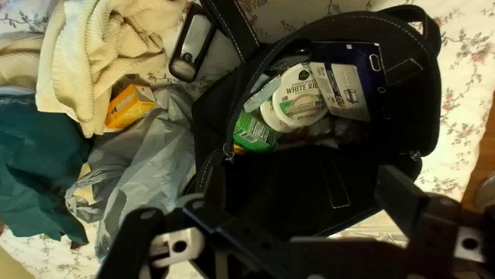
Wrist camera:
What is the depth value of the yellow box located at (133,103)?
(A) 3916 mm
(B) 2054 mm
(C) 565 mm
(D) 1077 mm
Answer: C
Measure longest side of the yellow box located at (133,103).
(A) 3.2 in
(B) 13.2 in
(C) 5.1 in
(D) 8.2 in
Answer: C
